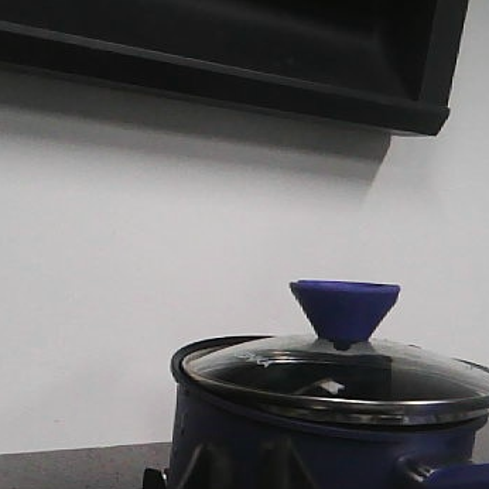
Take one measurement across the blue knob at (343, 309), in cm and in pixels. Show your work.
Actual size ≈ 3.6 cm
Edge pixels: (342, 348), (345, 282)
Size in pixels = √((345 - 342)² + (348 - 282)²) = 66 px
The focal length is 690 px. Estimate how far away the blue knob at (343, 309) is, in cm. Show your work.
Distance = focal length · actual size / size in pixels = 690 · 3.6 / 66 = 37.6 cm
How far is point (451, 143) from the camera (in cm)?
69.8
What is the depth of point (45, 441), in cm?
58.4
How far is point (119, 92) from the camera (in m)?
0.559
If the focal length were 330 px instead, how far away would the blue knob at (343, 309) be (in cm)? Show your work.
Distance = focal length · actual size / size in pixels = 330 · 3.6 / 66 = 18.0 cm
